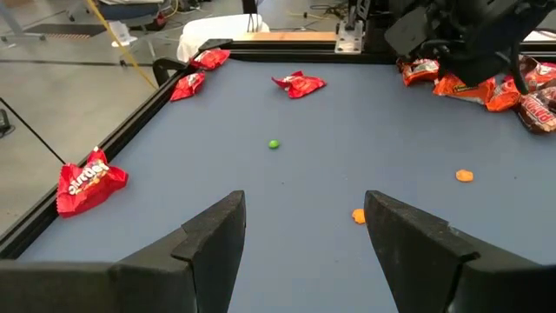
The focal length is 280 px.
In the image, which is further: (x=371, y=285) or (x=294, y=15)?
(x=294, y=15)

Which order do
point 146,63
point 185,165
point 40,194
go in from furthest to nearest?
point 146,63, point 40,194, point 185,165

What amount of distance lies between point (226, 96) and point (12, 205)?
5.879ft

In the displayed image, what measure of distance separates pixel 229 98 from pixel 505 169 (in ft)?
1.318

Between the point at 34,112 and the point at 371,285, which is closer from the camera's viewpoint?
the point at 371,285

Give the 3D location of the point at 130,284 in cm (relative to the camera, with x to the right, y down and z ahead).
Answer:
(-2.1, 1.8, 3.9)

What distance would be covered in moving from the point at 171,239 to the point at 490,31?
33.6 cm

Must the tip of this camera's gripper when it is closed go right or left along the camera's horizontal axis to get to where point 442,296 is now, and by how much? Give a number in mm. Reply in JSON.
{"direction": "right", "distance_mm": 27}

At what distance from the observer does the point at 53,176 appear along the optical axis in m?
1.713

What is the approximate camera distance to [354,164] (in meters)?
0.346

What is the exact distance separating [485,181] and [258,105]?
0.325 metres

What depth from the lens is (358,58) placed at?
539 millimetres

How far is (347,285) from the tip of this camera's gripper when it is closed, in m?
0.165

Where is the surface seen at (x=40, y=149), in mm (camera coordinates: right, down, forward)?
(-1674, -70, 1941)

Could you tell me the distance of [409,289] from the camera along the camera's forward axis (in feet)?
0.250

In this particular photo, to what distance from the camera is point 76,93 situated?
254.7 centimetres

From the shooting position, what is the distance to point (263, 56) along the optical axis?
0.585 meters

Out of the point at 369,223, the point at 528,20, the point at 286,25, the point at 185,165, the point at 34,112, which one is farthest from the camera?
the point at 286,25

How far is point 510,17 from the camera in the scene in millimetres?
257

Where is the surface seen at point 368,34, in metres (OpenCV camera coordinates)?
(0.162, -0.229, 0.513)

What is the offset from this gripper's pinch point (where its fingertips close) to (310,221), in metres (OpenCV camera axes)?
(0.021, 0.045, 0.181)

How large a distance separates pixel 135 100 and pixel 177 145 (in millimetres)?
2265

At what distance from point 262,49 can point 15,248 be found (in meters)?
0.515

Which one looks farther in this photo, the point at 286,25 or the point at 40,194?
the point at 286,25

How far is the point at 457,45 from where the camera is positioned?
12.56 inches

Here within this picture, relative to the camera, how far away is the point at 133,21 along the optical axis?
106.06 inches

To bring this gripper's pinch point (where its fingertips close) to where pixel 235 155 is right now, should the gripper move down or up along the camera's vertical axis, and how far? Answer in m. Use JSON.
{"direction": "up", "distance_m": 0.024}
